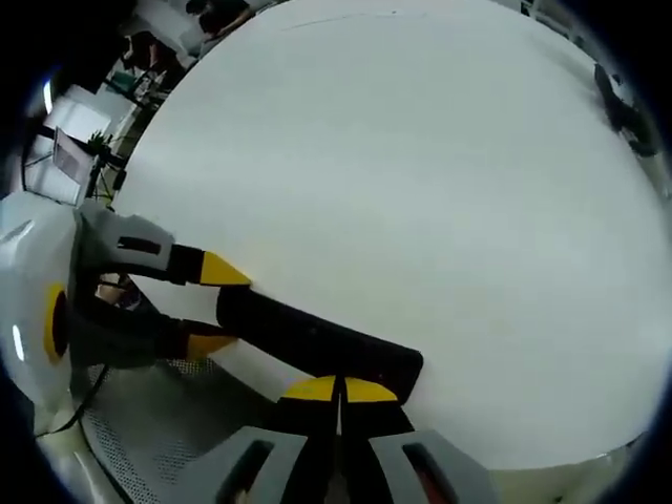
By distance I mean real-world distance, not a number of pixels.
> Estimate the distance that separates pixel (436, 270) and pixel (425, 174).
It comes to 6.6cm.
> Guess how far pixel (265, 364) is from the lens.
It's about 15.1cm away.
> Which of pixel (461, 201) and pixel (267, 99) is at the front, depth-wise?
The closer one is pixel (461, 201).
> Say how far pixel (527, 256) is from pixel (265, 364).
roughly 20.3cm
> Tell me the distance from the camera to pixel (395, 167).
14.1cm or so.
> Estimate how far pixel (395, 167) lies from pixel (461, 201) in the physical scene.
5.1cm or so.
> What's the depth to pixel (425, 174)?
Roughly 13.4cm.
